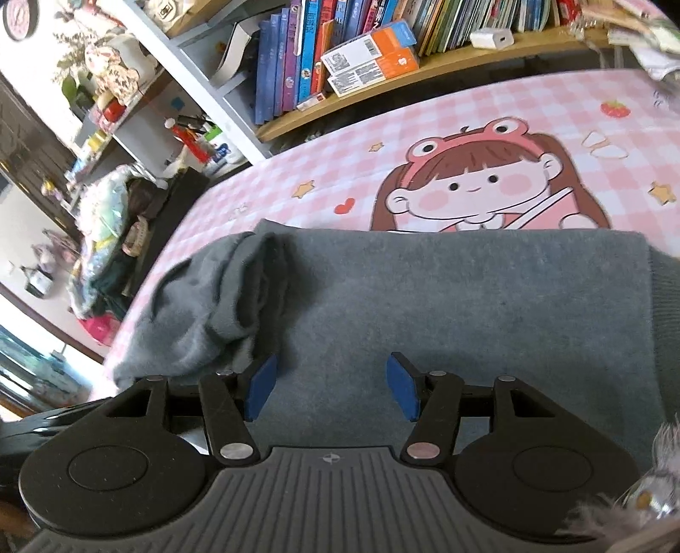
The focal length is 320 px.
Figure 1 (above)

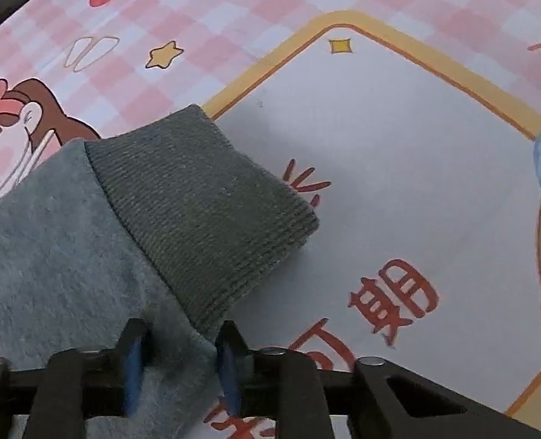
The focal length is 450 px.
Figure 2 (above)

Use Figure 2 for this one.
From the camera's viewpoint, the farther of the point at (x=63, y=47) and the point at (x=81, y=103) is the point at (x=63, y=47).
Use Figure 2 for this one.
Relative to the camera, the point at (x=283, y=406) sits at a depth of 74 mm.
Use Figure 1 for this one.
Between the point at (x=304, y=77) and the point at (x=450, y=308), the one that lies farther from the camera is the point at (x=304, y=77).
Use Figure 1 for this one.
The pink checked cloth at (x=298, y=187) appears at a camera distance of 418 mm.
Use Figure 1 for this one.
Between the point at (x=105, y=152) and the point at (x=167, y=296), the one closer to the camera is the point at (x=167, y=296).
